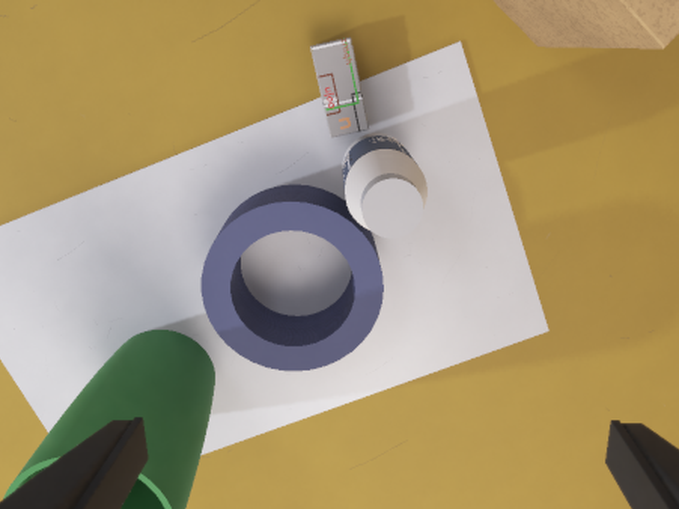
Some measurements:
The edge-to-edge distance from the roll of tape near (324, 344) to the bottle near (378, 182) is 0.8 centimeters.
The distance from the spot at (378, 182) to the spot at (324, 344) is 13.5 centimeters.
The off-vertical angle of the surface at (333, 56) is 90 deg.
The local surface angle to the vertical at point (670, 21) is 90 deg.
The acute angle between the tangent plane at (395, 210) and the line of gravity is 90 deg.
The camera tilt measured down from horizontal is 72 deg.
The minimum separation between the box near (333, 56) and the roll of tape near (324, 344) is 3.5 centimeters.
